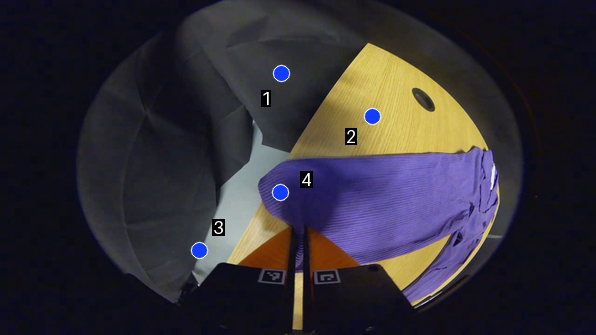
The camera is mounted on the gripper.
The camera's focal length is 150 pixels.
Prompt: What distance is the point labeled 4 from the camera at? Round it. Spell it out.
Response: Fourteen centimetres

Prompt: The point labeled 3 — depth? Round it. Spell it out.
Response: Seventy-two centimetres

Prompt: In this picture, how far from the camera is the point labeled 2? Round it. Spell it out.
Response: Fourteen centimetres

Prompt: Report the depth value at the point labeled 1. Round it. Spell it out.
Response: Thirty-one centimetres

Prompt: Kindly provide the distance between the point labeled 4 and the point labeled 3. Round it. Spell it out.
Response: One hundred seven centimetres

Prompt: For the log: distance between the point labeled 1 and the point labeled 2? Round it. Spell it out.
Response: Thirty-one centimetres

